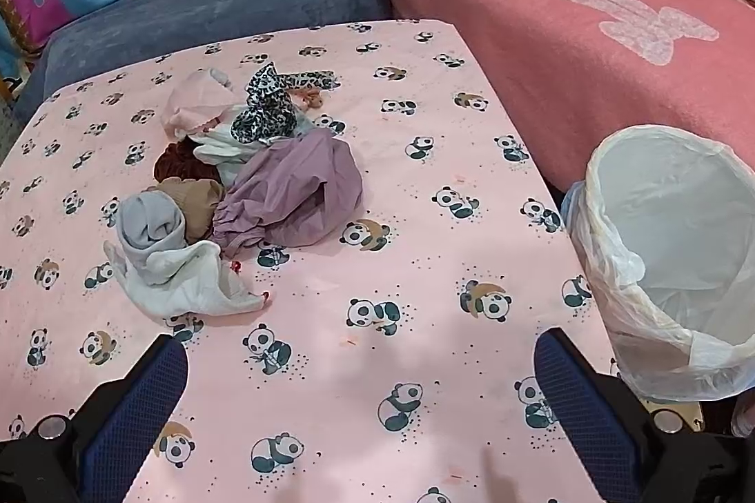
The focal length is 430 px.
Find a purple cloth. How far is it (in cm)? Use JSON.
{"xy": [300, 188], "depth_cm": 26.9}
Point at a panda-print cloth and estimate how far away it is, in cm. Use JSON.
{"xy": [365, 475], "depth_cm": 20.5}
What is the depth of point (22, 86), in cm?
77.7
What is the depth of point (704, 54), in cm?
40.6
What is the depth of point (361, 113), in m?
0.411
